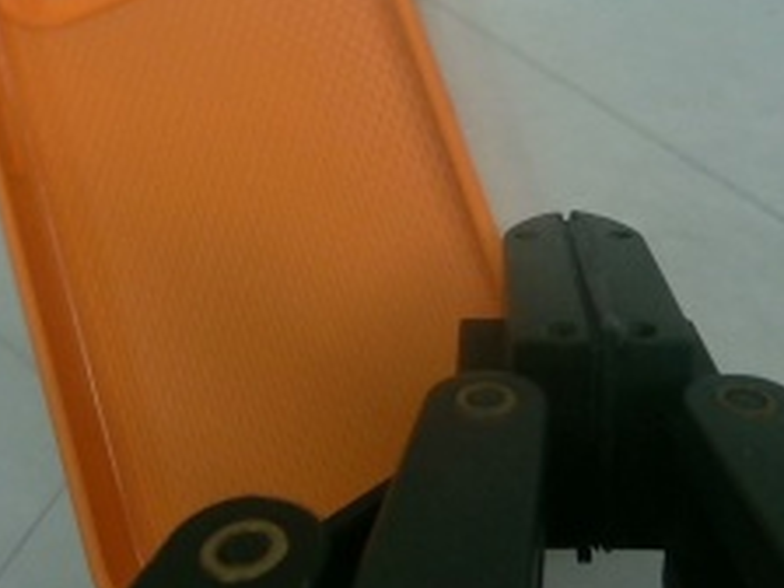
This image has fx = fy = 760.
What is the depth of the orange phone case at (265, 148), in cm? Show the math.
Actual span ≈ 7.8 cm
Endpoints: (4, 216), (444, 103)
Span in pixels = sqrt((444 - 4)^2 + (216 - 103)^2) = 454 px
Distance = focal length * actual span / span in pixels = 760 * 7.8 / 454 = 13.1 cm
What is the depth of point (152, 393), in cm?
11.3
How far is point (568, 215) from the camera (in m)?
0.123
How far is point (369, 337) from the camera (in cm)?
10.9
